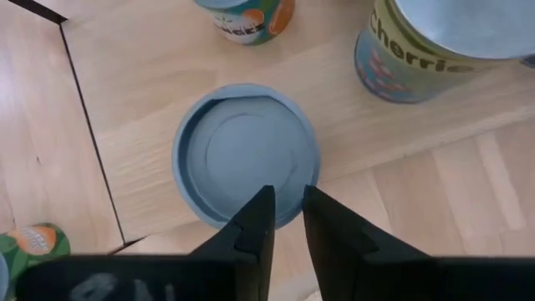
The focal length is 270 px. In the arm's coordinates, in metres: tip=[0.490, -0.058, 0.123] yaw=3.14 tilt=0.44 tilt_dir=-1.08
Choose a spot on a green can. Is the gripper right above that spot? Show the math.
Green can: pixel (36, 243)
Spot straight below the gripper: (295, 194)
Offset right in the picture ≈ -0.259 m
Offset up in the picture ≈ -0.066 m
Picture right, in the arm's axes = (cos(yaw), sin(yaw)) = (cos(3.14), sin(3.14)) = (-1.000, 0.002)
Picture up, in the arm's axes = (-sin(yaw), cos(yaw)) = (-0.002, -1.000)
Move = offset right × picture right + offset up × picture up = -0.259 × (-1.000, 0.002) + (-0.066) × (-0.002, -1.000) = (0.259, 0.065) m
Goal = tip + move = (0.490, -0.058) + (0.259, 0.065) = (0.749, 0.007) m
Length of the move = √(0.259² + 0.065²) = 0.267 m
Lined up (within 0.02 m)? 0.267 ≥ 0.02, so no
